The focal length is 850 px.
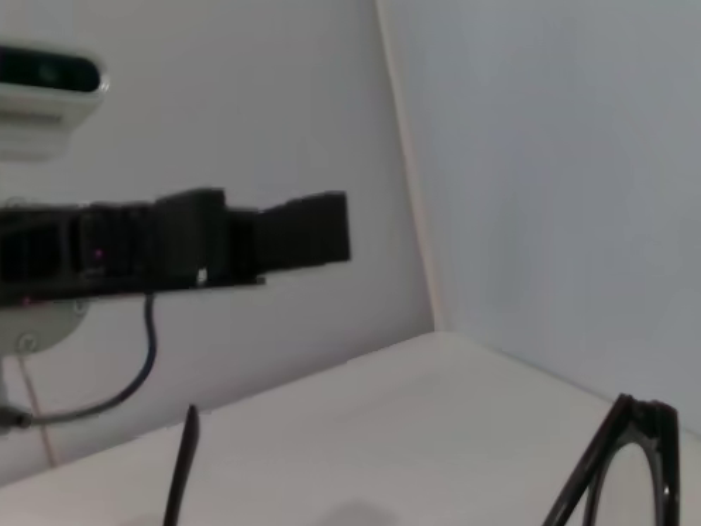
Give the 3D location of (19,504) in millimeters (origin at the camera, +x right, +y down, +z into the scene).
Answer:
(-258, 188, 680)

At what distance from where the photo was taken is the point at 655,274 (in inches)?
21.99

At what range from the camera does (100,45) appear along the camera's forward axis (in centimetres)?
68.2

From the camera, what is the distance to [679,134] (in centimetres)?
50.1

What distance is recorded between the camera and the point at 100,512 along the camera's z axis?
25.13 inches

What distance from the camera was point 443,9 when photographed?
2.302 feet

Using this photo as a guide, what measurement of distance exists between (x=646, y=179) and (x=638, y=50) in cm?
8.1

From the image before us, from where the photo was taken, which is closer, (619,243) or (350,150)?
(619,243)

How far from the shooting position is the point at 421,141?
2.625ft

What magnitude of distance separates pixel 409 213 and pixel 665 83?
0.362 metres

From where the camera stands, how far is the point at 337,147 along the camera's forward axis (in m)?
0.788

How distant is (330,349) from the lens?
32.67 inches

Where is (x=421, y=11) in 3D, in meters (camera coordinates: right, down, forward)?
(0.061, -0.218, 0.736)

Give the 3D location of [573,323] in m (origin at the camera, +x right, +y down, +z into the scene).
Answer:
(0.171, 0.047, 0.659)

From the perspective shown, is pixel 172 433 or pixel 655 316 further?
pixel 172 433

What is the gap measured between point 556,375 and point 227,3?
413 millimetres

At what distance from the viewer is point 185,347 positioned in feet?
2.529

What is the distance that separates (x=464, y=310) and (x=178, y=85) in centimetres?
33.6

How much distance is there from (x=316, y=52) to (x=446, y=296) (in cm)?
26.6
